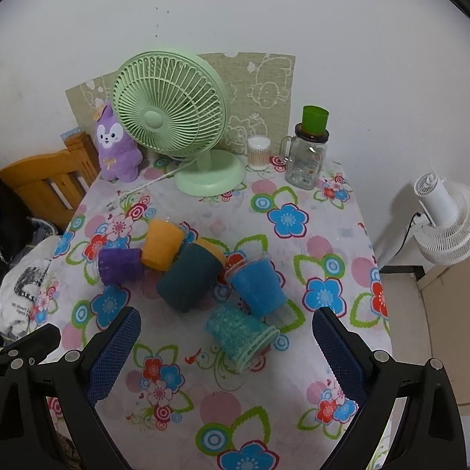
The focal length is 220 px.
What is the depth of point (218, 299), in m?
0.353
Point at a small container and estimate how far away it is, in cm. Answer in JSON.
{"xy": [240, 335], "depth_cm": 25.8}
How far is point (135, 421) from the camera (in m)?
0.243
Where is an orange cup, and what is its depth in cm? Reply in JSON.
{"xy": [164, 237], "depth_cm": 35.7}
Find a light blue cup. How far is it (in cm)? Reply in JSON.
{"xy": [255, 280], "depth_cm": 30.4}
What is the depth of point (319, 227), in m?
0.421
